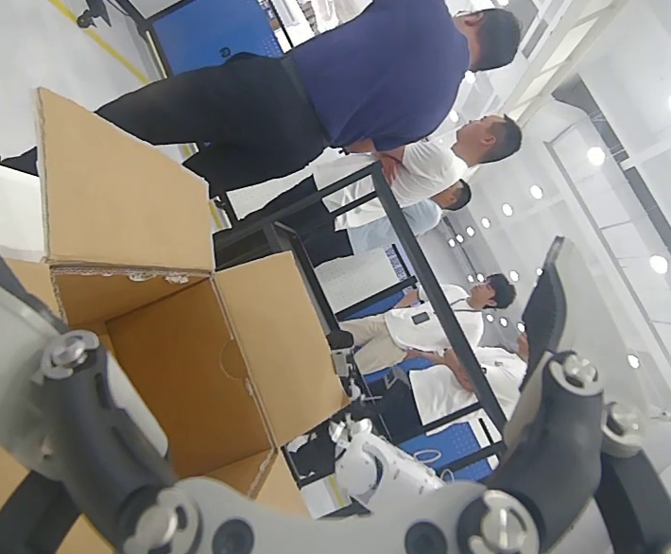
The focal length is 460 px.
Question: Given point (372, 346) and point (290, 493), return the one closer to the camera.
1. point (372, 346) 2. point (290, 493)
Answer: 2

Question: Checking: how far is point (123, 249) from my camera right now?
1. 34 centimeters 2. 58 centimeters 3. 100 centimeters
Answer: 1

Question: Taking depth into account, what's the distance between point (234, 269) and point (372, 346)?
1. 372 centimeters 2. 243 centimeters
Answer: 2

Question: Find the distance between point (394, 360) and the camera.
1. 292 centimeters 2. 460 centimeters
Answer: 1

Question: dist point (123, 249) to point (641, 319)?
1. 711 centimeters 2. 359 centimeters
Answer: 1

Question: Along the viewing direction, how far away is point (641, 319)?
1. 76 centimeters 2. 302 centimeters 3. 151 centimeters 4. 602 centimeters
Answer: 4

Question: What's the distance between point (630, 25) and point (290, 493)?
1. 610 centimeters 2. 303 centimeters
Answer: 1

